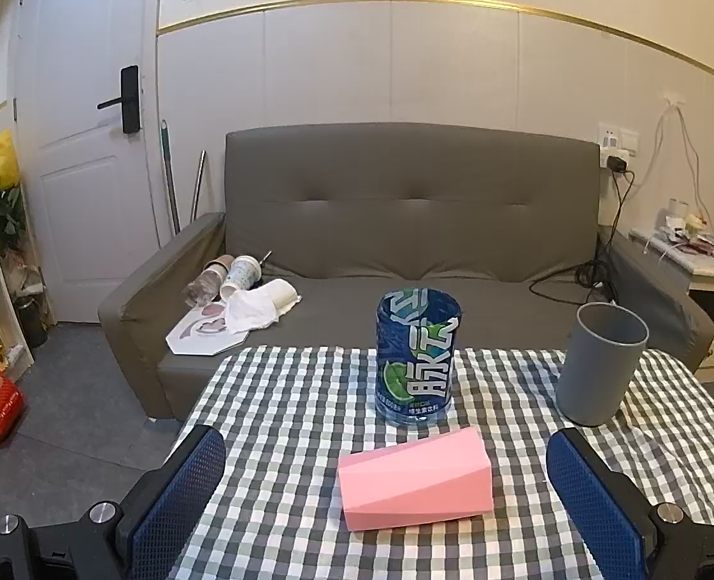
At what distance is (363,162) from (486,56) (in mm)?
520

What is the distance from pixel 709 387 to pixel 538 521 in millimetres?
1383

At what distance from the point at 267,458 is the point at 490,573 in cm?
19.9

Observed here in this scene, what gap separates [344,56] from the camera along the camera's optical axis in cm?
105.4

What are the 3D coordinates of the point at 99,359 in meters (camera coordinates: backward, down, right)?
(-1.313, 0.256, -1.040)

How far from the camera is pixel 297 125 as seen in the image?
3.604 feet

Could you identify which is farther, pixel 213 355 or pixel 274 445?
pixel 213 355

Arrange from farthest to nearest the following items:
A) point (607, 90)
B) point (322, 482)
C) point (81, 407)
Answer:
point (81, 407)
point (607, 90)
point (322, 482)

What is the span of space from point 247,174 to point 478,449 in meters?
1.096

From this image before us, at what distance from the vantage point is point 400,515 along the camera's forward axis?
0.709 ft

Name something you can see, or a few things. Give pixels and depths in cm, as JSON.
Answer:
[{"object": "grey tufted sofa", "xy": [413, 214], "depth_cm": 110.4}, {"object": "blue labelled bottle", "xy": [418, 358], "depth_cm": 29.5}, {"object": "pink faceted block", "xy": [416, 477], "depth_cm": 22.2}, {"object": "white door", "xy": [74, 137], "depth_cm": 120.2}]

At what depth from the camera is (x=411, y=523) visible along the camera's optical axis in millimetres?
220

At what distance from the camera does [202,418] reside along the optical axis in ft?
1.124

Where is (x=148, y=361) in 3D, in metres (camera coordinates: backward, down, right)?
(-0.803, 0.157, -0.483)

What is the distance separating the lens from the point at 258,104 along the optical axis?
1.131m

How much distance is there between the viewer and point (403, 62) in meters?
1.046

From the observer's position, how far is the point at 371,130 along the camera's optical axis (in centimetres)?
106.6

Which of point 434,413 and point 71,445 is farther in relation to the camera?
point 71,445
